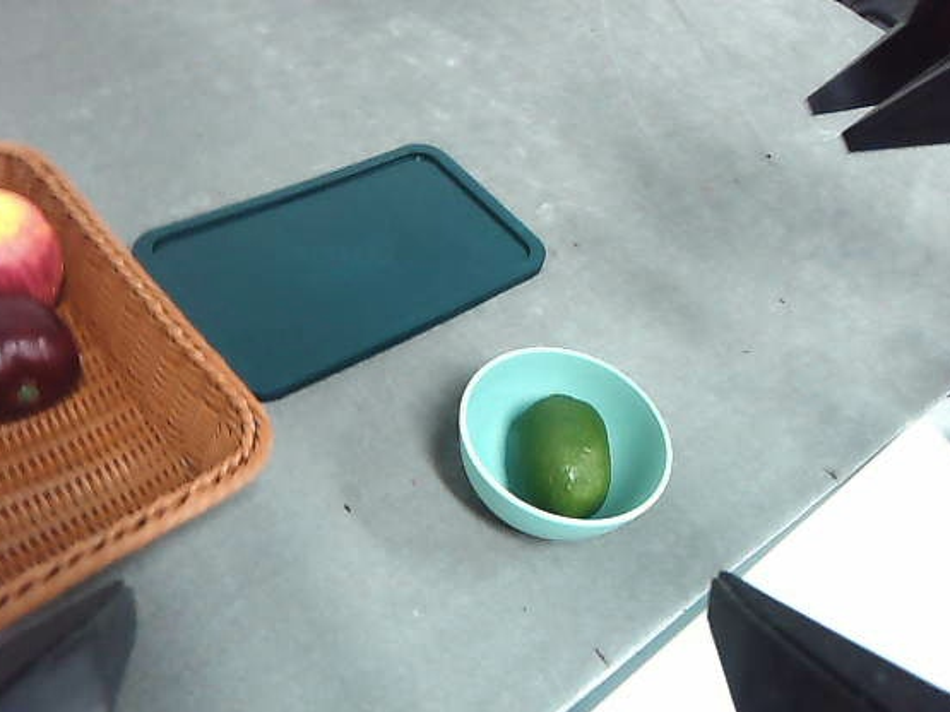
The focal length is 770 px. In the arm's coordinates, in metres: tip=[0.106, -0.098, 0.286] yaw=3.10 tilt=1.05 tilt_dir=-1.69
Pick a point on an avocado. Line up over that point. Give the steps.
Avocado: pixel (558, 456)
Where the gripper would land: below the picture
Error right in the picture ≈ 0.106 m
Error up in the picture ≈ 0.202 m
Picture right, in the arm's axes = (cos(yaw), sin(yaw)) = (cos(3.10), sin(3.10)) = (-0.999, 0.042)
Picture up, in the arm's axes = (-sin(yaw), cos(yaw)) = (-0.042, -0.999)
Move = error right · picture right + error up · picture up = 0.106 · (-0.999, 0.042) + 0.202 · (-0.042, -0.999) = (-0.114, -0.197) m
Goal = tip + move = (0.106, -0.098) + (-0.114, -0.197) = (-0.008, -0.295) m
Length of the move = √((-0.114)² + (-0.197)²) = 0.228 m
Lined up before moving (within 0.02 m)? 0.228 ≥ 0.02, so no
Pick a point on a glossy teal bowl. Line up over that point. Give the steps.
Glossy teal bowl: pixel (493, 396)
Where the gripper would land: below the picture
Error right in the picture ≈ 0.072 m
Error up in the picture ≈ 0.247 m
Picture right, in the arm's axes = (cos(yaw), sin(yaw)) = (cos(3.10), sin(3.10)) = (-0.999, 0.042)
Picture up, in the arm's axes = (-sin(yaw), cos(yaw)) = (-0.042, -0.999)
Move = error right · picture right + error up · picture up = 0.072 · (-0.999, 0.042) + 0.247 · (-0.042, -0.999) = (-0.082, -0.244) m
Goal = tip + move = (0.106, -0.098) + (-0.082, -0.244) = (0.024, -0.342) m
Length of the move = √((-0.082)² + (-0.244)²) = 0.257 m
Lined up before moving (within 0.02 m)? 0.257 ≥ 0.02, so no
